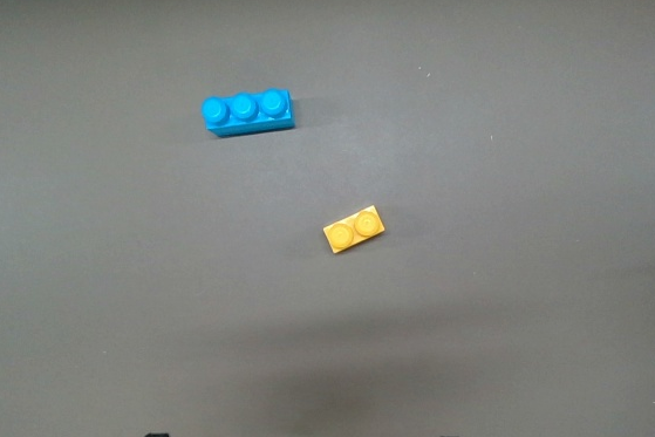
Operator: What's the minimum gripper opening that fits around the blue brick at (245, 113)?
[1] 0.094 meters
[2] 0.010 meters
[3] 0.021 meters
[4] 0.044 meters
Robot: 4
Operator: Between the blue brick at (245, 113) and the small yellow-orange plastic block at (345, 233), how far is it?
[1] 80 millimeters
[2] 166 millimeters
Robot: 2
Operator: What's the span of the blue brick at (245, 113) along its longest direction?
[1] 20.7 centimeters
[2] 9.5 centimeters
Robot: 2
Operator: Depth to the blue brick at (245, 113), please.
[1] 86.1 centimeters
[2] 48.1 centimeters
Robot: 2
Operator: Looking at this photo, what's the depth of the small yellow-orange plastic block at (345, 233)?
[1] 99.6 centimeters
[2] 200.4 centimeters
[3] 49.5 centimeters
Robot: 3
